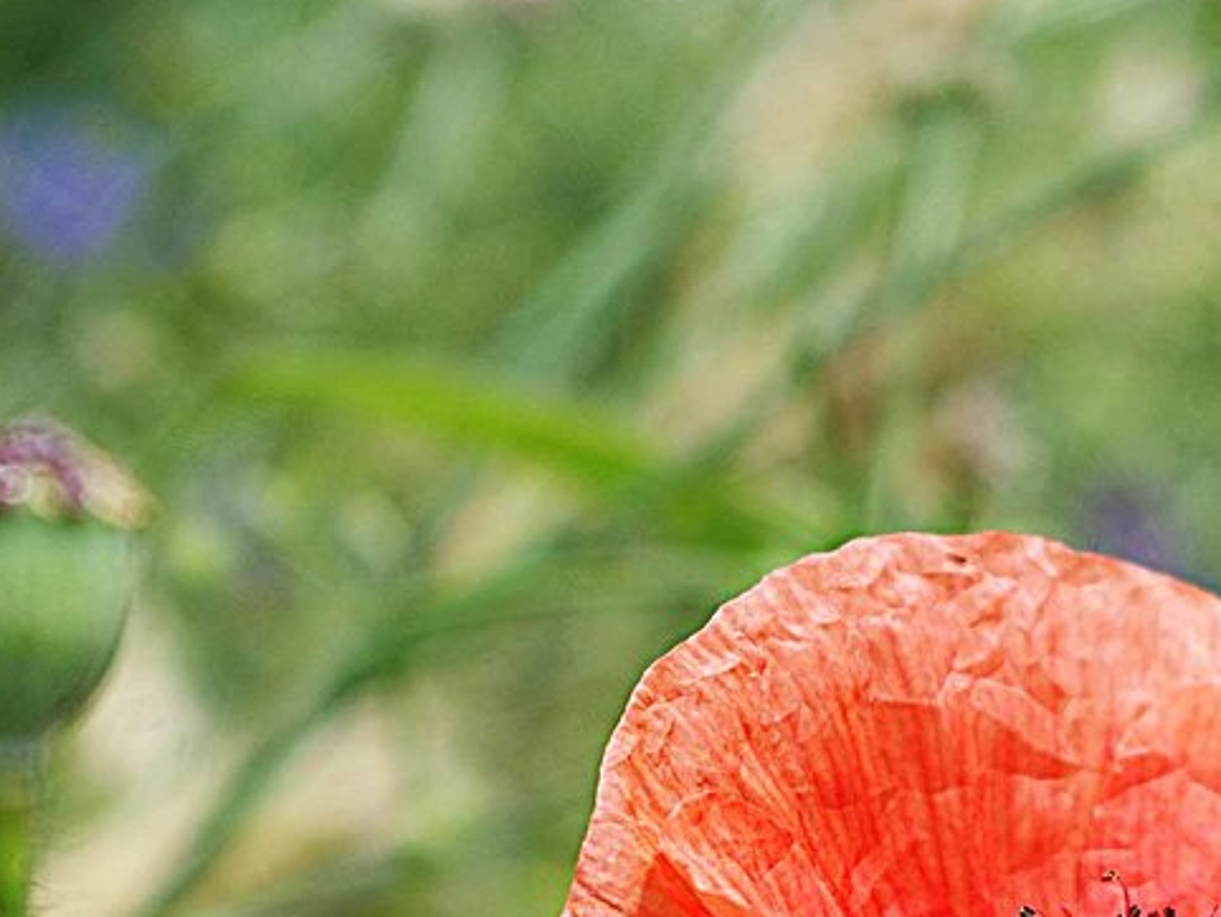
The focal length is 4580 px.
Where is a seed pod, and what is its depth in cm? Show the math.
Position in the image: (21, 576)
Edge pixels: (3, 740), (39, 421)
Apparent size = sqrt((39 - 3)^2 + (740 - 421)^2) = 321 px
Actual size ≈ 1.6 cm
Depth = focal length * actual size / apparent size = 4580 * 1.6 / 321 = 22.8 cm
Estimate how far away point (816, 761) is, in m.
0.25
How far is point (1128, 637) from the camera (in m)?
0.26
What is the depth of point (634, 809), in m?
0.24
